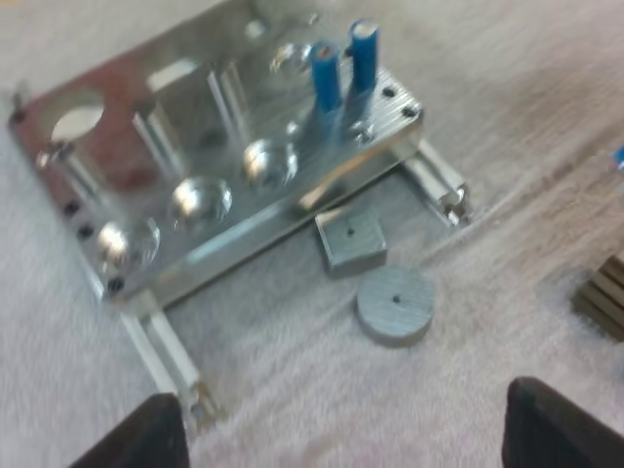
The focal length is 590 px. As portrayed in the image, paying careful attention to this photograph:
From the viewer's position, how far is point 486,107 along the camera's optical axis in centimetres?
47.0

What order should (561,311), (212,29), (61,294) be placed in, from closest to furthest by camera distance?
(561,311) < (61,294) < (212,29)

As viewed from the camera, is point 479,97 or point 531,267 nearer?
point 531,267

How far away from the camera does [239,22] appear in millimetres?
454

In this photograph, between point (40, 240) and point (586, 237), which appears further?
point (40, 240)

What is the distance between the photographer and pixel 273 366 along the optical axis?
38.8 centimetres

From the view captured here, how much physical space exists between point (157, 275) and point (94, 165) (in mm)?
96

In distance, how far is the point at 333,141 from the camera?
0.40 m

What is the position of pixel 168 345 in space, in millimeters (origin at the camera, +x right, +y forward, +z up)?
(-98, 375, -63)

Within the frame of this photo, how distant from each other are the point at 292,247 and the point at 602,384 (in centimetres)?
22.0

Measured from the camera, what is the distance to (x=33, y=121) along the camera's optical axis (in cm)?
42.4

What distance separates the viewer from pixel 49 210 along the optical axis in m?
0.46

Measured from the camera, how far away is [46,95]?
1.421ft

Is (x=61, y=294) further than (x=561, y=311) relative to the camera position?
Yes

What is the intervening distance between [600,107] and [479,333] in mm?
211

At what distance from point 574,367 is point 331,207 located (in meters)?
0.19

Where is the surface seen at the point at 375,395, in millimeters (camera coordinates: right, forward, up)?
(32, 376, -95)

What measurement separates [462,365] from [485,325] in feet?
0.10

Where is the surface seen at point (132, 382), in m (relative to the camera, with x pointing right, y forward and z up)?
(-0.125, 0.390, -0.090)

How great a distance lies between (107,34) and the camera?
21.18 inches

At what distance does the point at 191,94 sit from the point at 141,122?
0.07 meters

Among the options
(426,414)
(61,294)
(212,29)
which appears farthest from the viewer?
(212,29)

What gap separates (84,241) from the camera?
375 millimetres
